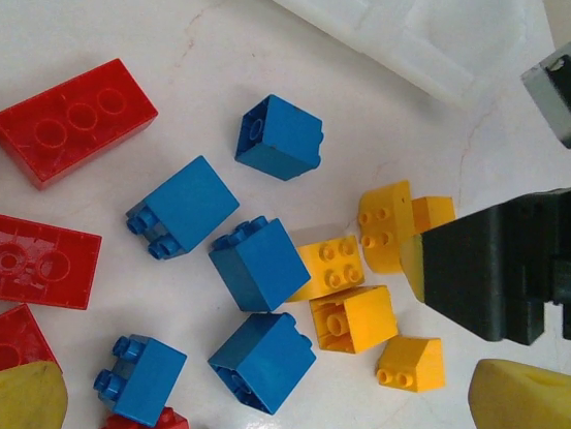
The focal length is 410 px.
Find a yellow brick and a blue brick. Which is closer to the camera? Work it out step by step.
Yellow brick: at (411, 365), depth ≈ 25.7 cm
Blue brick: at (184, 210), depth ≈ 18.7 cm
Compare the depths: 18.7 < 25.7
Answer: blue brick
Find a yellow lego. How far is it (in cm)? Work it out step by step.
Pixel: (354, 319)
Edge pixels: (316, 330), (392, 311)
Apparent span = √((392 - 316)² + (330 - 311)²) = 78 px
True span ≈ 4.8 cm
Depth = focal length · true span / apparent span = 410 · 4.8 / 78 = 25.2 cm
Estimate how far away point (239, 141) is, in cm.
24.6
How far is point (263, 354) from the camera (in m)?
0.197
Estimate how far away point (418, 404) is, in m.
0.294
